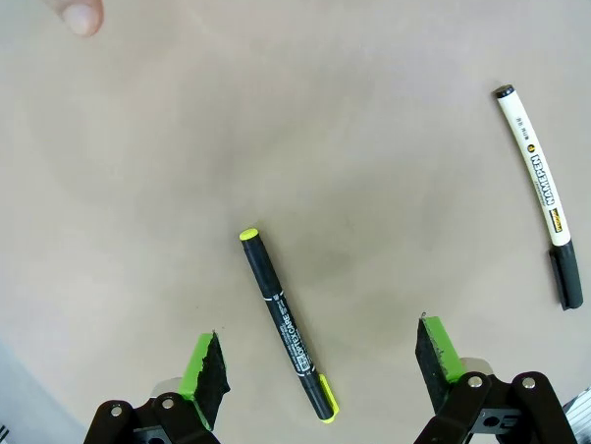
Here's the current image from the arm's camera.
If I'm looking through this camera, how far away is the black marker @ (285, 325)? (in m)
0.175 meters
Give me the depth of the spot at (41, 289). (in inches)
7.7 inches
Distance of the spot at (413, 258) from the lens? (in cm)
16.9 centimeters
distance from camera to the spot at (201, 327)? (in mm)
192 millimeters
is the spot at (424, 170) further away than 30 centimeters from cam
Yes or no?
no
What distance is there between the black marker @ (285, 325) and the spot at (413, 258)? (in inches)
2.9 inches
